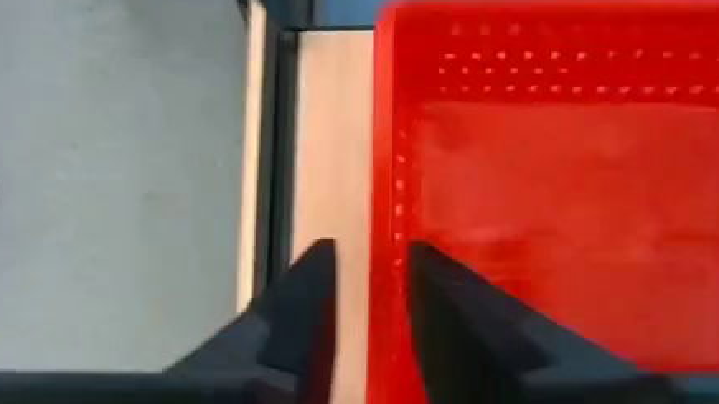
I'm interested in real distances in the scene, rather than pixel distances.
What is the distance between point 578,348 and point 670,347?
0.13 m

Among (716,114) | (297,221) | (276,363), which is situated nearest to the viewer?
(276,363)

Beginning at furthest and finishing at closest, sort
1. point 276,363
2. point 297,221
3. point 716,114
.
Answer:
point 297,221 → point 716,114 → point 276,363

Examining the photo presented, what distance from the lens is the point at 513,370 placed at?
0.06 m

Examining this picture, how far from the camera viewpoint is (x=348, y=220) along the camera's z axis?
20.9 centimetres

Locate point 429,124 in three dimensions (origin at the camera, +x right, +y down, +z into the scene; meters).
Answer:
(0.022, -0.025, 0.173)

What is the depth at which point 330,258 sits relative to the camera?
0.10 m

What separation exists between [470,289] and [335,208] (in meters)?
0.13

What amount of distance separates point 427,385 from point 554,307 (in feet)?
0.30

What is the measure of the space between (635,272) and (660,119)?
49 mm

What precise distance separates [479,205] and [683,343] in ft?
0.25

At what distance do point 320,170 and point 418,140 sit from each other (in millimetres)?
53

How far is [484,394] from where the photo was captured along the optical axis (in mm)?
70

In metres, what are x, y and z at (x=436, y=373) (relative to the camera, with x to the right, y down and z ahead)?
(0.012, 0.028, 0.089)

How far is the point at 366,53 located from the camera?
0.676 ft

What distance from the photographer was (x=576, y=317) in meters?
0.17

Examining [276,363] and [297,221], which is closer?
[276,363]

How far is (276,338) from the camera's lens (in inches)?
2.62

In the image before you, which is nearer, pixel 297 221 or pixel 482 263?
pixel 482 263

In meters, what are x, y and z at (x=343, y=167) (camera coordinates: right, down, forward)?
(-0.006, -0.014, 0.210)

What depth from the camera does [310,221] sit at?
0.21m

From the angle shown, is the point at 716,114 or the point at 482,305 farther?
the point at 716,114

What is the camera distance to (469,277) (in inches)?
3.46
